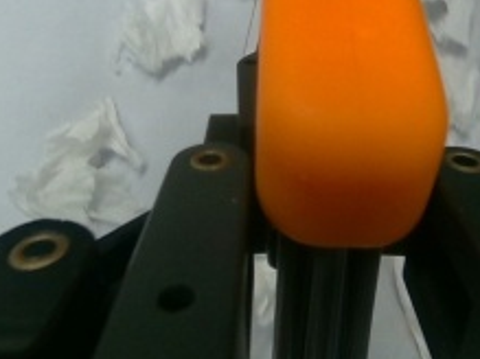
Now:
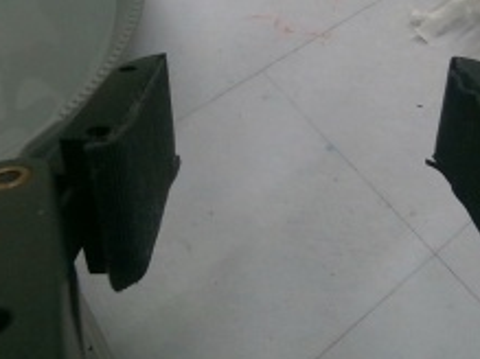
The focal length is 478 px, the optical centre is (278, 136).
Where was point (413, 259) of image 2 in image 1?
out of view
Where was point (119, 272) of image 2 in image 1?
on the gripper
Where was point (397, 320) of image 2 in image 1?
out of view
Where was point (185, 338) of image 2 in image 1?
out of view
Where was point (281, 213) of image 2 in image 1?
out of view
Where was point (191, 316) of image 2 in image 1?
out of view
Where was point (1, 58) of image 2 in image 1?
out of view
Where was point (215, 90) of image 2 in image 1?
out of view
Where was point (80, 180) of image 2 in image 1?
on the gripper
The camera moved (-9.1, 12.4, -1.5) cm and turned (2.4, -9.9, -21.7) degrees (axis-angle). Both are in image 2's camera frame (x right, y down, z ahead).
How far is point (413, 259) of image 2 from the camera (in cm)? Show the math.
In image 1: out of view, so can't triangulate
Depth ≈ 15.2 cm
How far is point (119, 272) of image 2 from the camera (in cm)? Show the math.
In image 1: it moves with the camera, so can't triangulate
Depth ≈ 8.6 cm
